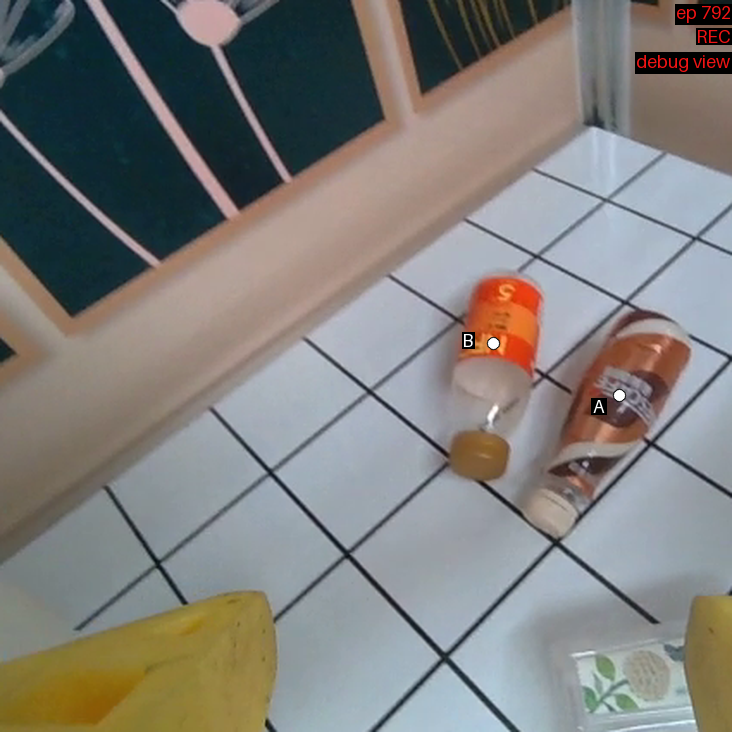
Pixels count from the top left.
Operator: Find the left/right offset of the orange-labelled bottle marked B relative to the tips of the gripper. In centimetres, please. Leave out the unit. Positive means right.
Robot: +1.4
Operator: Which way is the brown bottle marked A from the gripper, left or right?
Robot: right
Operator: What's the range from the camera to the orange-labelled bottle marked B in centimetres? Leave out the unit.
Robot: 48.2
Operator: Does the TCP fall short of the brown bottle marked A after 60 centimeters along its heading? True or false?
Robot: False
